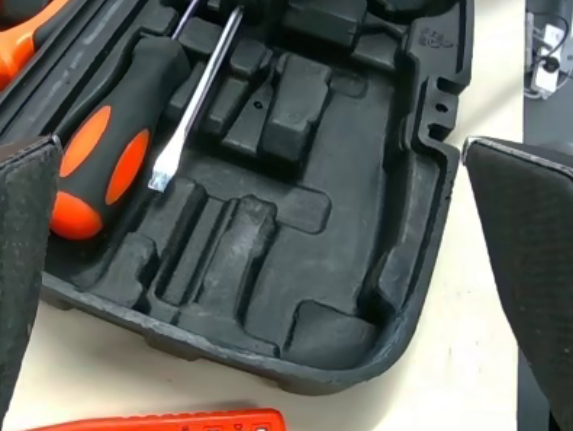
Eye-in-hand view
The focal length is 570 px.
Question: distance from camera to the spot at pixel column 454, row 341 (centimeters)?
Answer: 21.1 cm

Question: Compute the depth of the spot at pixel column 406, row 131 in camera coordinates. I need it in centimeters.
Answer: 23.3 cm

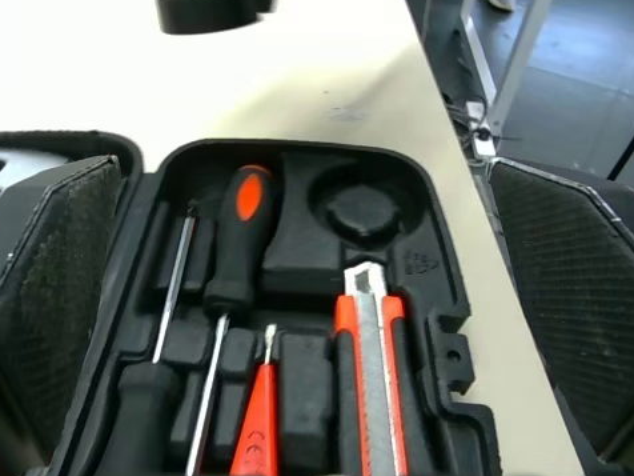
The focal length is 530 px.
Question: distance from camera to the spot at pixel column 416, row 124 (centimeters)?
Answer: 34.2 cm

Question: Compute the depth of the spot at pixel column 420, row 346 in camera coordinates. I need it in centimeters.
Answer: 19.5 cm

